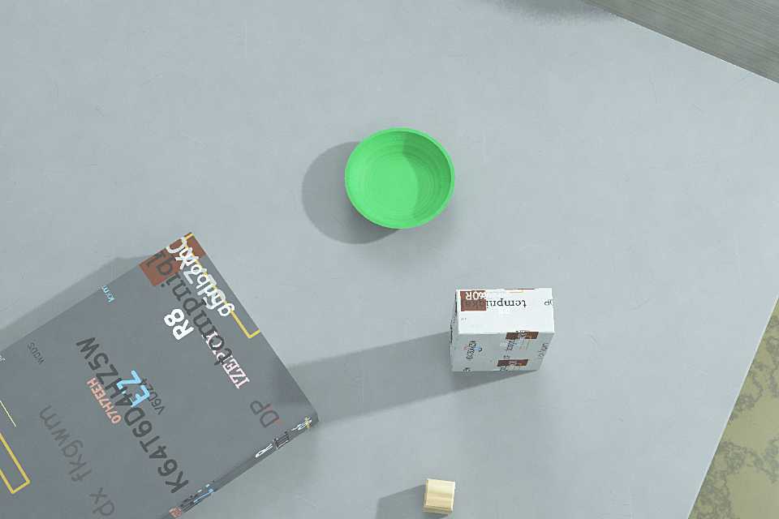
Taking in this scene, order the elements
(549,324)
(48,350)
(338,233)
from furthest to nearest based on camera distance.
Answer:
(338,233) > (48,350) > (549,324)

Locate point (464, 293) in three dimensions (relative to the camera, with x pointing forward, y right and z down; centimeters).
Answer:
(89.6, 5.2, 2.4)

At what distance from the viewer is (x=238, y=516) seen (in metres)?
0.938

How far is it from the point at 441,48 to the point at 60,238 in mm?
342

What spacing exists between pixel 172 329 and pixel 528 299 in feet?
0.862

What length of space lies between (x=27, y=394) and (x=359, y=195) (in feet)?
0.949

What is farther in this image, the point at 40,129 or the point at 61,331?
the point at 40,129

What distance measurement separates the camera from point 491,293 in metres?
0.896

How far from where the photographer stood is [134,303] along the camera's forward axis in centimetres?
96.2

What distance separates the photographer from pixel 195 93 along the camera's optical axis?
41.55 inches

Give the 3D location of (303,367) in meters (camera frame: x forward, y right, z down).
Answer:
(0.976, -0.064, 0.081)

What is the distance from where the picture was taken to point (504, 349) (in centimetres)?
92.3

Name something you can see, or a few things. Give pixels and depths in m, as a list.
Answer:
- box [501,329]: 0.887 m

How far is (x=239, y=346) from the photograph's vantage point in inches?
37.44

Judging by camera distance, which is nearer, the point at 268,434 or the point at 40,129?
the point at 268,434

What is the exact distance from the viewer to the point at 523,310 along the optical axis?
35.11 inches

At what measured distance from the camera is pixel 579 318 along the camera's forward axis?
3.250ft

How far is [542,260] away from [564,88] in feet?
0.495
